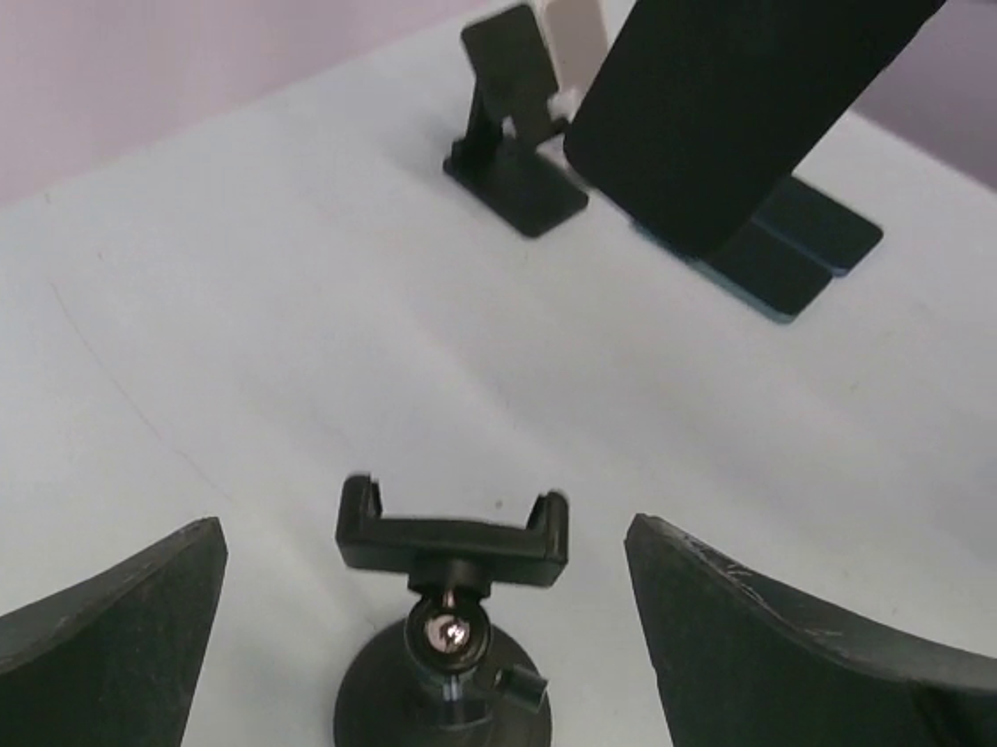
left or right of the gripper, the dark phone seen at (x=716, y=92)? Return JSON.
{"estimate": "right"}
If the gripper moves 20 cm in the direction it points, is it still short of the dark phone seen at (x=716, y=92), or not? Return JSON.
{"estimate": false}
